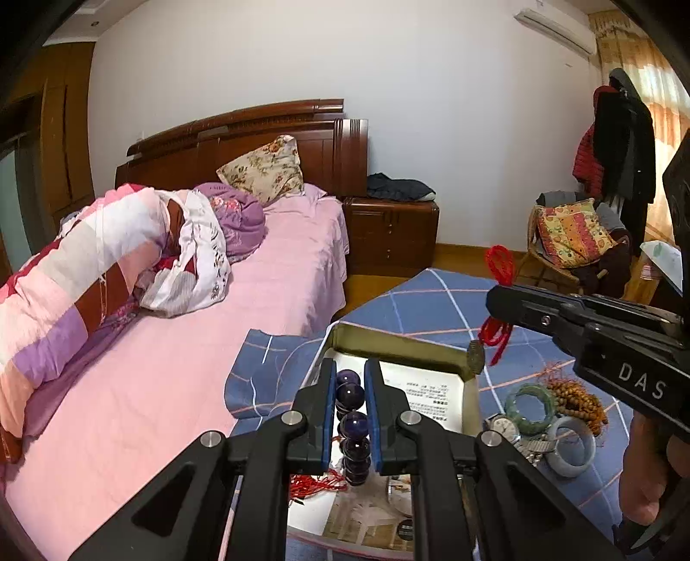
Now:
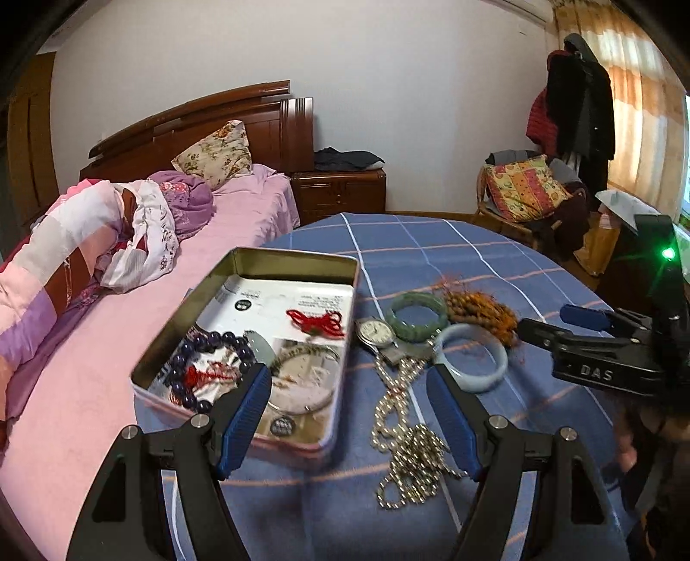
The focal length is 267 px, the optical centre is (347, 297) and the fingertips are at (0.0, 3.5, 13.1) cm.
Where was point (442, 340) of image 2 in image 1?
[554, 434]
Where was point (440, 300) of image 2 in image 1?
[545, 390]
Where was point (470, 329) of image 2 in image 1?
[572, 421]
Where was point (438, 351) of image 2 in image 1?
[552, 446]
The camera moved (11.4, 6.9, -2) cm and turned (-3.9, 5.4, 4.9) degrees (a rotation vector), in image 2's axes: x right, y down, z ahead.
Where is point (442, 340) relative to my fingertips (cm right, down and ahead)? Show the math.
In image 1: (554, 434)
Lens distortion: too large to triangulate
Estimated depth ≈ 22.8 cm
Right of the camera ≈ 8.6 cm
Down from the camera ≈ 3.8 cm
From the fingertips = (right, down, depth) - fingertips = (8.6, 3.8, 22.8) - (0.0, 3.5, 13.1) = (8.6, 0.3, 9.7) cm
Between the fingers? no
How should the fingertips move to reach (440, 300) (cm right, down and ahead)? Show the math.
In image 1: (545, 390)
Lens distortion: too large to triangulate
Estimated depth ≈ 27.2 cm
Right of the camera ≈ 9.9 cm
Down from the camera ≈ 0.3 cm
From the fingertips = (right, down, depth) - fingertips = (9.9, 0.3, 27.2) - (0.0, 3.5, 13.1) = (9.9, -3.2, 14.1) cm
Between the fingers? no
